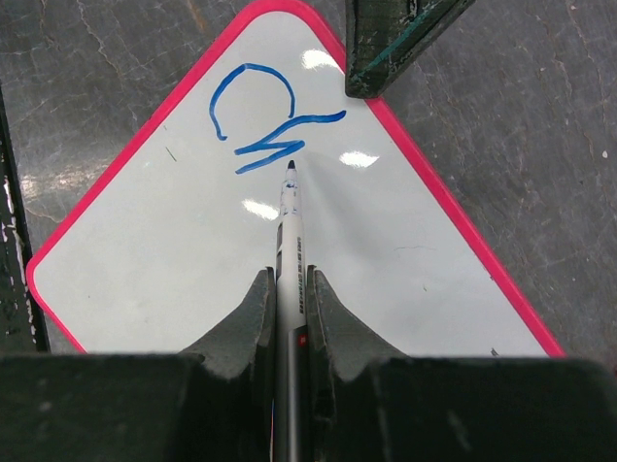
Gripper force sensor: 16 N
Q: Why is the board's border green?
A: The board's border is not green; it is pinkish red.
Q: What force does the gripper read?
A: The gripper force reading is 16 N.
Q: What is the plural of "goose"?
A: The plural of "goose" is "geese".
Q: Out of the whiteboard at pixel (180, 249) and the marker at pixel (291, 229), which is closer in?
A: The marker.
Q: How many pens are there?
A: There is one pen.
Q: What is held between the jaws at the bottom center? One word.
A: Marker
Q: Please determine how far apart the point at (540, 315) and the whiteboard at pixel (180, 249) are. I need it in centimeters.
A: Approximately 35.9 cm.
